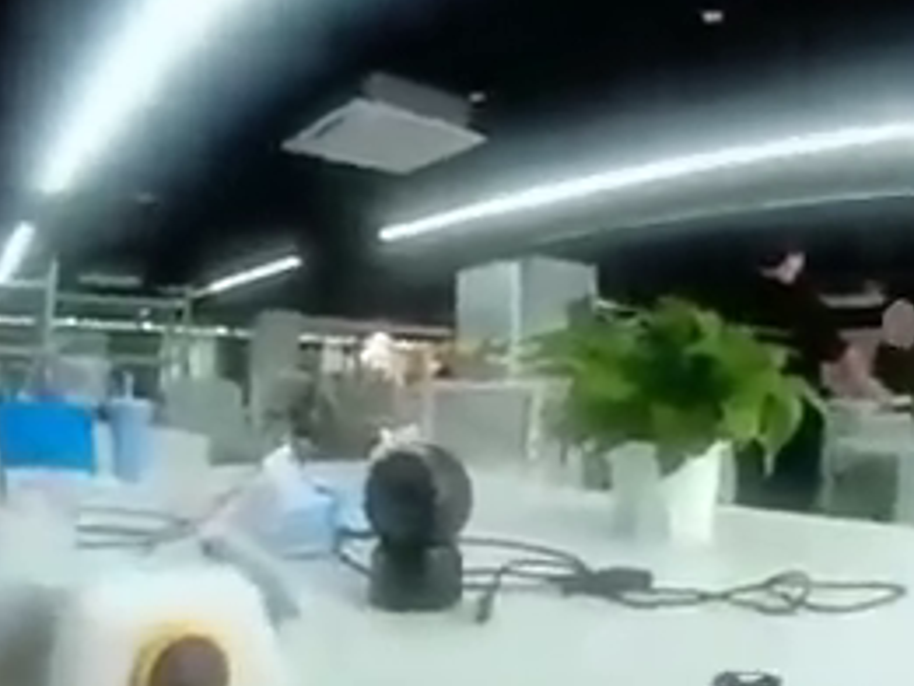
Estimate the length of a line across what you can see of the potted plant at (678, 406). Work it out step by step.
Physical size ≈ 26.7 cm
Edge pixels: (600, 454), (776, 347)
Size in pixels = sqrt((776 - 600)^2 + (454 - 347)^2) = 206 px
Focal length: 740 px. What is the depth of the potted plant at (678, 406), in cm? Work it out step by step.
Depth = focal length * physical size / size in pixels = 740 * 26.7 / 206 = 95.9 cm
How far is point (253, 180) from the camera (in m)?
4.477
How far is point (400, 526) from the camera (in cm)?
61.0
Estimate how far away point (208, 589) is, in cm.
15.4
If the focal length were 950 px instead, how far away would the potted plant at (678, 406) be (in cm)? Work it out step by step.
Depth = focal length * physical size / size in pixels = 950 * 26.7 / 206 = 123.1 cm
